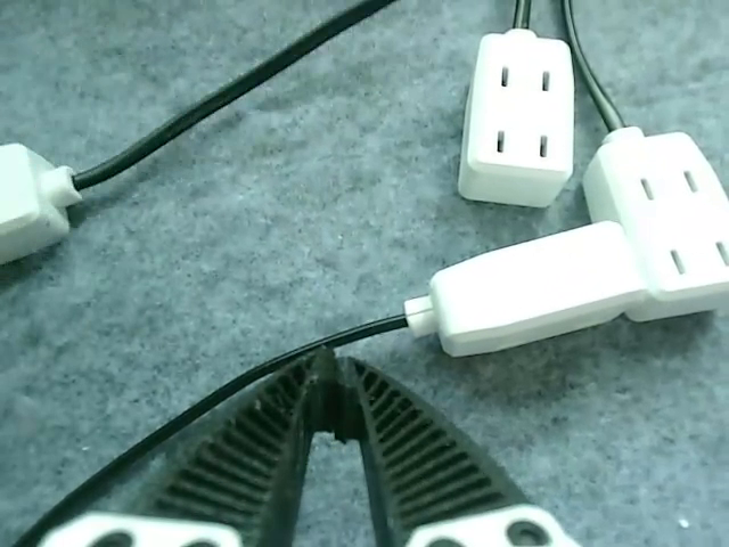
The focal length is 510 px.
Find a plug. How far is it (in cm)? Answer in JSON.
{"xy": [517, 148], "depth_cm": 14.3}
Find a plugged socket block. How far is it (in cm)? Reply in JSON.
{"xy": [37, 188], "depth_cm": 15.0}
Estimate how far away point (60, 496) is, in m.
0.139
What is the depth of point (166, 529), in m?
0.073
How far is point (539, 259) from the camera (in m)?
0.126
